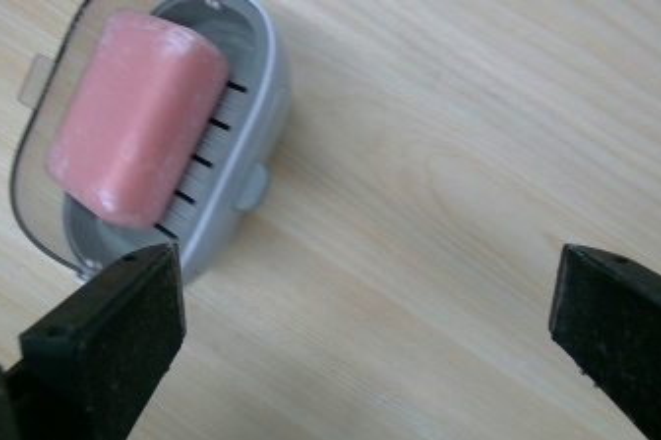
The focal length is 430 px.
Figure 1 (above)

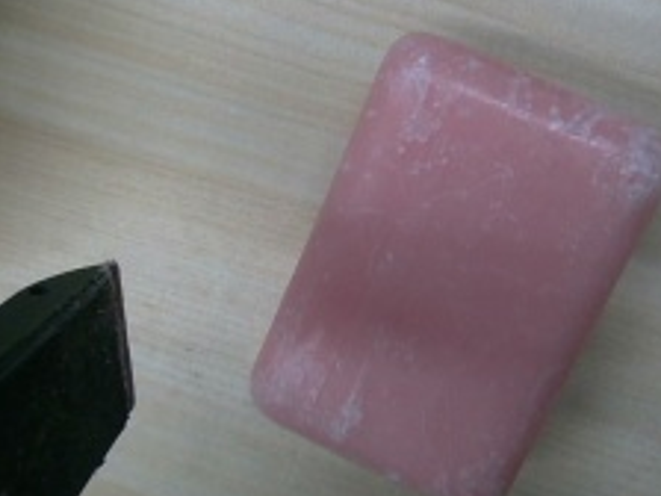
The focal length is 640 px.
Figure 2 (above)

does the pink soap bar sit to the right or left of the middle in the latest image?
right
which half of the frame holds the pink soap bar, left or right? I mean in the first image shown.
left
